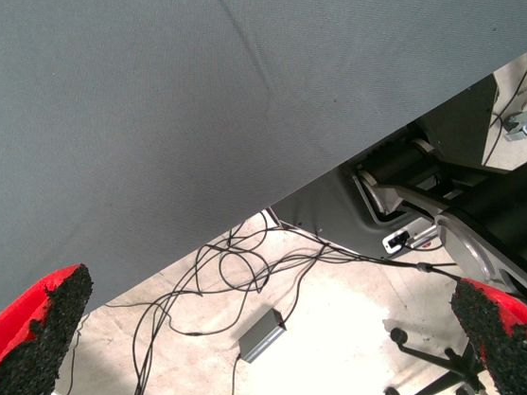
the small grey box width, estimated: 10 centimetres
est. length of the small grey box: 25 centimetres
